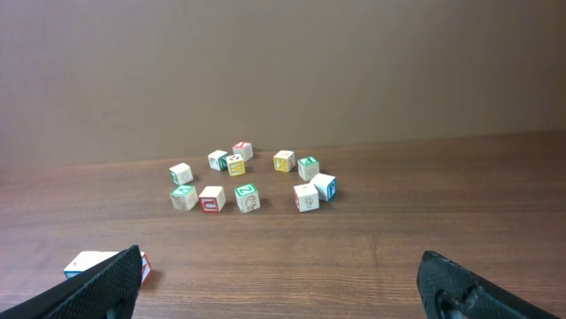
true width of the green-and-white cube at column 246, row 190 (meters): 0.033
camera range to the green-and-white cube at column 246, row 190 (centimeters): 44.3
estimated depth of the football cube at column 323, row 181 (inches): 17.3
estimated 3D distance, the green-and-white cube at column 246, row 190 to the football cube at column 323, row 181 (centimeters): 11.9
